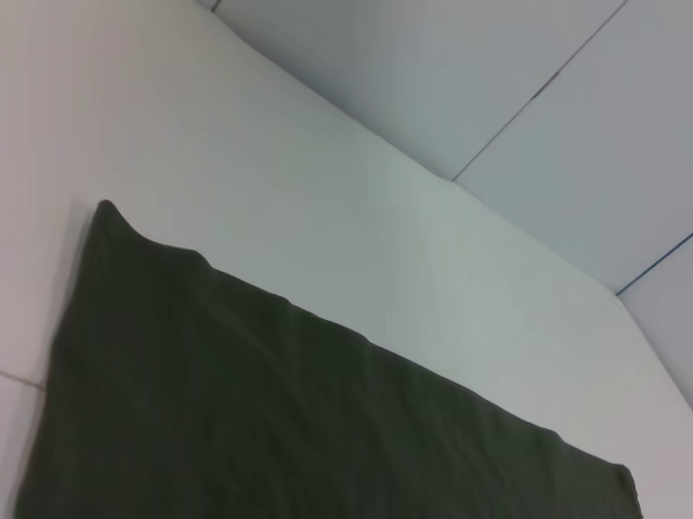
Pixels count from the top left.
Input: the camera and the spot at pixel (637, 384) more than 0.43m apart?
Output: Yes.
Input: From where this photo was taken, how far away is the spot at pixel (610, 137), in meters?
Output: 0.882m.
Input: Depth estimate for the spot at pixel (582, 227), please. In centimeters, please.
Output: 98.4cm.
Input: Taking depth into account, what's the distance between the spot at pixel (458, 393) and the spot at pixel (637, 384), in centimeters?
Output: 43.1cm.
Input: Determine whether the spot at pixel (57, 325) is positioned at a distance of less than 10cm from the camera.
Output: No.
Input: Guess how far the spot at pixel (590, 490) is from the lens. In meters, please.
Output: 0.524m.
